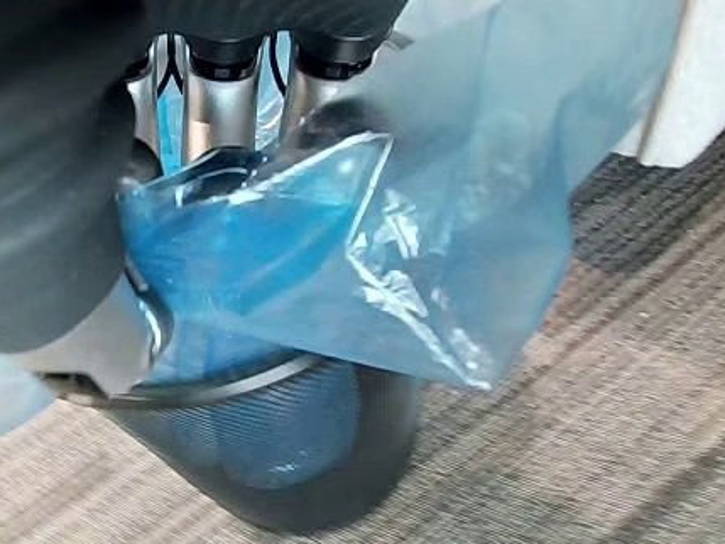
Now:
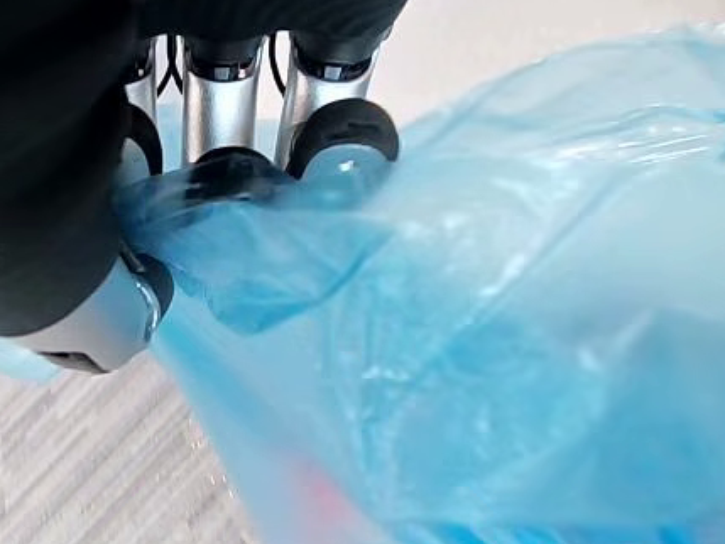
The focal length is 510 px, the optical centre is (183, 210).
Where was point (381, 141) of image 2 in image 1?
moved
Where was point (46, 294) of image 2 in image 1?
on the gripper
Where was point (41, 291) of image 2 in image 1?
on the gripper
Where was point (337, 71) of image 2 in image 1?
on the gripper
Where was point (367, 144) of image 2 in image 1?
moved
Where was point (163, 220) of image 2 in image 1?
moved
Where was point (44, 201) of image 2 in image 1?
on the gripper
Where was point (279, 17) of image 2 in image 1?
on the gripper
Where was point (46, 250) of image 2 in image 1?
on the gripper
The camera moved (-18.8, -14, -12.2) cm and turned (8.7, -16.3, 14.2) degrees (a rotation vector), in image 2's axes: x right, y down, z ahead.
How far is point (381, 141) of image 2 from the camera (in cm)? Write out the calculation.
Same point in image 1: it moved, so can't triangulate
Estimated depth ≈ 11.1 cm
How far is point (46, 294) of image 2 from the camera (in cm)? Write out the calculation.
Same point in image 1: it moves with the camera, so can't triangulate
Estimated depth ≈ 7.5 cm
